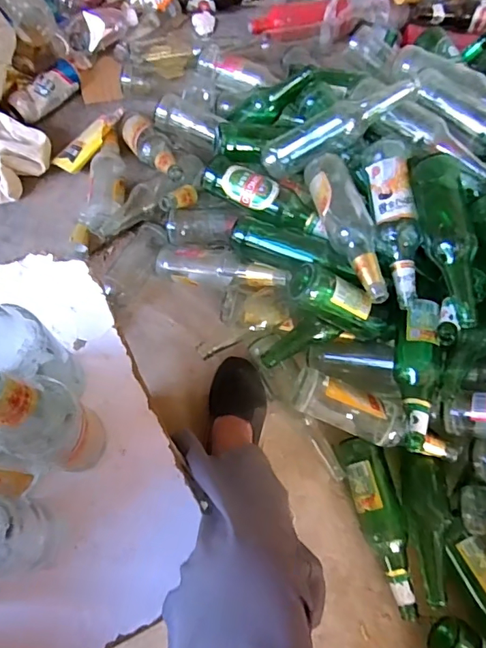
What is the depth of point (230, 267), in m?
0.82
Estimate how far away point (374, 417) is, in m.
0.71
